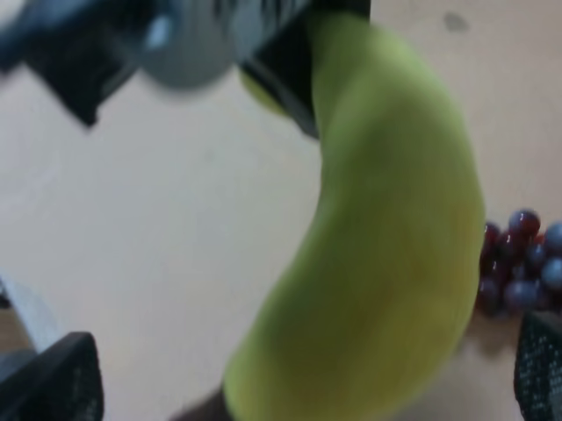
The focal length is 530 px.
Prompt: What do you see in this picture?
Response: A blurry, close-up yellowish-green banana is at a dark and grey gripper above a pale surface, with a bunch of dark red and purple grapes at the right.

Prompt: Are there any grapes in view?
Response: Yes, there is a bunch of grapes at the right side.

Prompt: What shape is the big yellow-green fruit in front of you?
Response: It is long and curved.

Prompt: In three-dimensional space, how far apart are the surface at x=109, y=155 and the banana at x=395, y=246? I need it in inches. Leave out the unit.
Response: 14.2

